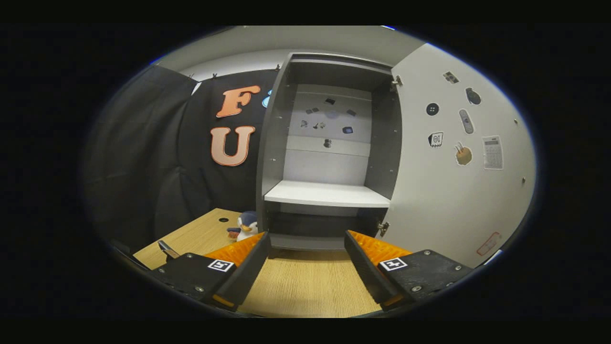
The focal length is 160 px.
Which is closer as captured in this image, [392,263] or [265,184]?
[392,263]

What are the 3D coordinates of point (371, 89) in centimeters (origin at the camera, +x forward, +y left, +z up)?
(64.4, -35.4, 53.4)

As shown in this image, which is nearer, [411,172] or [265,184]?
[411,172]

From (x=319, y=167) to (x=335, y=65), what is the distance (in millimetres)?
574

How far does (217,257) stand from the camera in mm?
80

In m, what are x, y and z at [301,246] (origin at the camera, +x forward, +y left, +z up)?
(0.487, 0.018, -0.283)

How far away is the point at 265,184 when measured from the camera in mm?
446

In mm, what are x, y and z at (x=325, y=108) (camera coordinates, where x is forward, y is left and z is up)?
(740, -102, 413)

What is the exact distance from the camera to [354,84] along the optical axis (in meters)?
0.643

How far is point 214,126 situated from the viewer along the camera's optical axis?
0.950 metres

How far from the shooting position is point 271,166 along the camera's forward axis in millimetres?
511

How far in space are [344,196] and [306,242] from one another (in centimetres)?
23.9

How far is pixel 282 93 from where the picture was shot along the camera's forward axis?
46.1 cm

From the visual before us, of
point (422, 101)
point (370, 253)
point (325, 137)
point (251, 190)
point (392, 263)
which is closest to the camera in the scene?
point (392, 263)

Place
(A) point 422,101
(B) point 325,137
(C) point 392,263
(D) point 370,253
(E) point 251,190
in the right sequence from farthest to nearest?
1. (E) point 251,190
2. (B) point 325,137
3. (A) point 422,101
4. (D) point 370,253
5. (C) point 392,263

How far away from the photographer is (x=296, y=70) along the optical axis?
547mm

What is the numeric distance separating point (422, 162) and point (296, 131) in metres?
0.626

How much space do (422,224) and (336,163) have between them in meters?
0.569

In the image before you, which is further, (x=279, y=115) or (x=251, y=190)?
(x=251, y=190)

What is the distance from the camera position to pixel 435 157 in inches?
9.23

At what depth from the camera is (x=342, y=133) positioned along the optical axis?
750mm

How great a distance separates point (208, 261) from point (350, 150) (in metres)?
0.779

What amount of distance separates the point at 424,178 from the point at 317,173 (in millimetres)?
560
